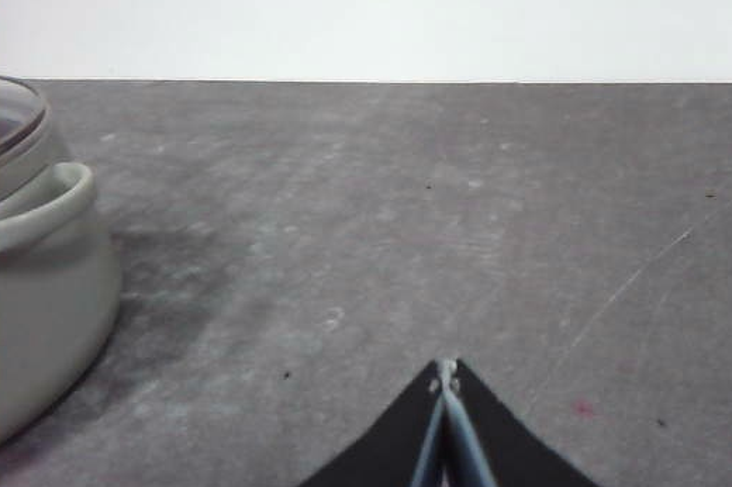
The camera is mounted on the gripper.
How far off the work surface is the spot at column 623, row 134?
0 millimeters.
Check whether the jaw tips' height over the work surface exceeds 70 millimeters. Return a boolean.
True.
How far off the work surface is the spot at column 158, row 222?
0 millimeters.
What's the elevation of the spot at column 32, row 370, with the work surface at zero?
44 millimeters.
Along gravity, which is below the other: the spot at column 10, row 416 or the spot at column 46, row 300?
The spot at column 10, row 416.
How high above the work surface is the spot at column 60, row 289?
68 millimeters.
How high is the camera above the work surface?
237 millimeters.
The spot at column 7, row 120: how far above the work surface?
124 millimeters.
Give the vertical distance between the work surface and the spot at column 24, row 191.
119 millimeters.
